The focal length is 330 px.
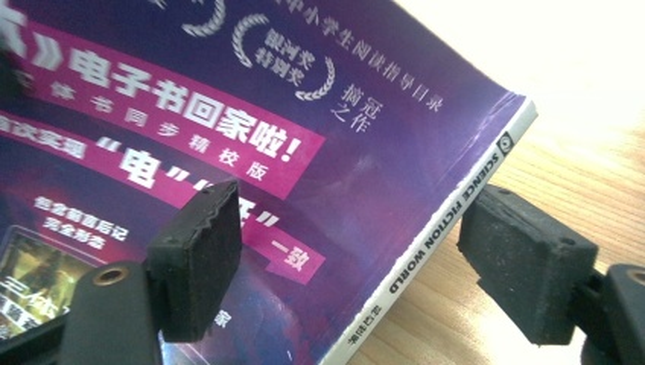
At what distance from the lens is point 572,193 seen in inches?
6.00

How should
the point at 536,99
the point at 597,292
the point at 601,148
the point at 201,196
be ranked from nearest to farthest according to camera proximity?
1. the point at 597,292
2. the point at 201,196
3. the point at 601,148
4. the point at 536,99

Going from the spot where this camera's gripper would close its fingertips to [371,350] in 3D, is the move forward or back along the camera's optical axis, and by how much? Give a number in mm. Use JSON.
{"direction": "forward", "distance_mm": 24}

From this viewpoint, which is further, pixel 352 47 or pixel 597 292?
pixel 352 47

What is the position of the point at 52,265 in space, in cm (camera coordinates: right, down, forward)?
(-9.3, 2.9, 11.3)

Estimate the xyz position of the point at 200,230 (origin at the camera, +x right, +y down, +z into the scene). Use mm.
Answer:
(-24, 10, 65)

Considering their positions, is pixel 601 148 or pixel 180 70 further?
pixel 601 148

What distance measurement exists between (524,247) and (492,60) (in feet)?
0.652

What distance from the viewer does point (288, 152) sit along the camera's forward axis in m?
0.109

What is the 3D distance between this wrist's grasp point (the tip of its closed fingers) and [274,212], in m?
0.025

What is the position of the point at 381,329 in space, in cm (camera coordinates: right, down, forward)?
(2.5, 6.3, 14.0)

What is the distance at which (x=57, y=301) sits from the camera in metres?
0.114

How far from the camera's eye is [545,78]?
201mm

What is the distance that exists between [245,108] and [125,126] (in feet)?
0.121

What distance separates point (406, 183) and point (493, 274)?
0.105 feet

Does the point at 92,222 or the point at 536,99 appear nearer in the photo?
the point at 92,222

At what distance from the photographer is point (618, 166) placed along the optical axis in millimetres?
154

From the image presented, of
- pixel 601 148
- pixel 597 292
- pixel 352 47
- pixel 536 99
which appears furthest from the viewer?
pixel 536 99

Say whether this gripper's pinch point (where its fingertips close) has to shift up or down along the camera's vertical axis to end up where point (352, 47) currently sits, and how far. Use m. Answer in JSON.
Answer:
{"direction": "up", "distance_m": 0.047}

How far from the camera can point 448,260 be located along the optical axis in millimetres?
150

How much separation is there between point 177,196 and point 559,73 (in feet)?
0.738

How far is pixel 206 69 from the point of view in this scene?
96 mm

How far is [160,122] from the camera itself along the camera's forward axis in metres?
0.101

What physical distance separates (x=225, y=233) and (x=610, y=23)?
276mm

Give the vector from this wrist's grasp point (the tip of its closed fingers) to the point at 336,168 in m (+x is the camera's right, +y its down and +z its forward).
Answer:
(-0.004, -0.011, -0.011)

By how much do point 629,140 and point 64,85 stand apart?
0.760 feet

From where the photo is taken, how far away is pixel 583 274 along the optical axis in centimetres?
6.2
